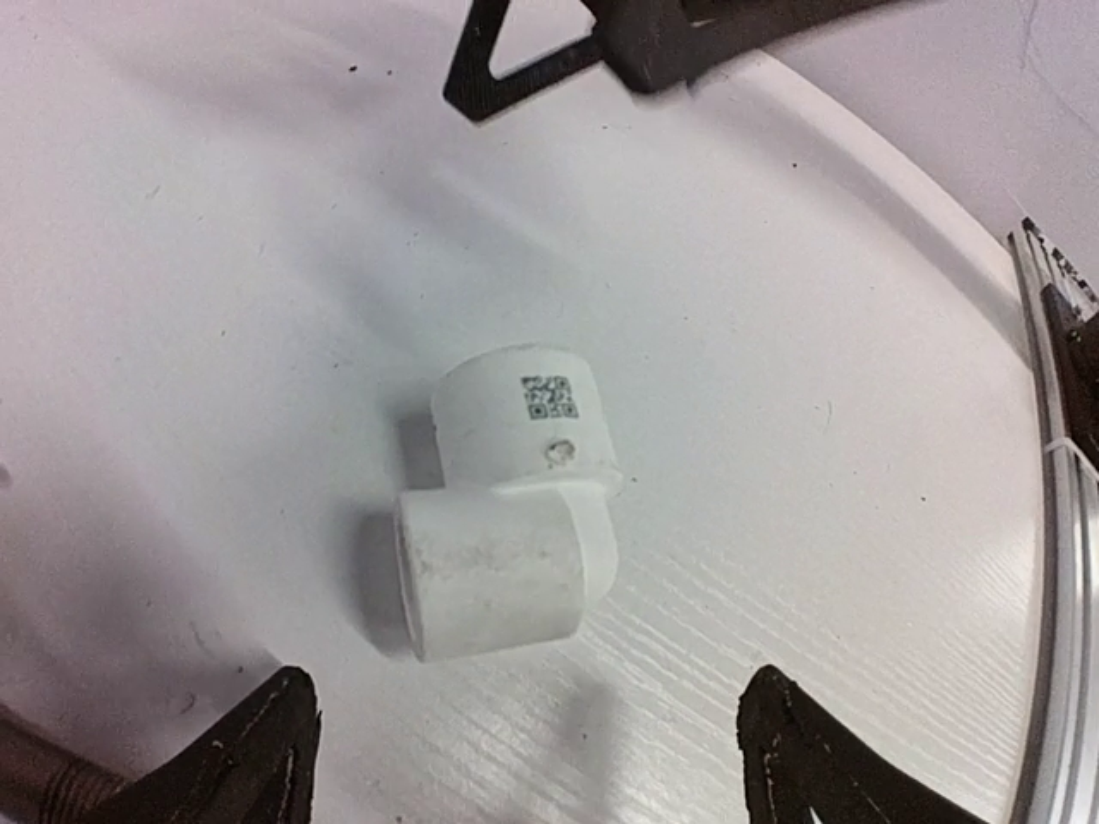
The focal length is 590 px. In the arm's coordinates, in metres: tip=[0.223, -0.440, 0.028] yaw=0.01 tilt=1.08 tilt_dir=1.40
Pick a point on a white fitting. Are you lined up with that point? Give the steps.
White fitting: pixel (509, 550)
Going straight down, the gripper lands at: (499, 709)
Offset right in the image ≈ -0.007 m
Offset up in the image ≈ 0.024 m
Image right, in the arm's axes = (cos(yaw), sin(yaw)) = (cos(0.01), sin(0.01)) = (1.000, 0.010)
Image up, in the arm's axes = (-sin(yaw), cos(yaw)) = (-0.010, 1.000)
Move = offset right × image right + offset up × image up = -0.007 × (1.000, 0.010) + 0.024 × (-0.010, 1.000) = (-0.007, 0.024) m
New position = tip + move = (0.223, -0.440) + (-0.007, 0.024) = (0.216, -0.416) m
Distance to move = √((-0.007)² + 0.024²) = 0.025 m
Lined up (within 0.02 m)? 0.025 ≥ 0.02, so no
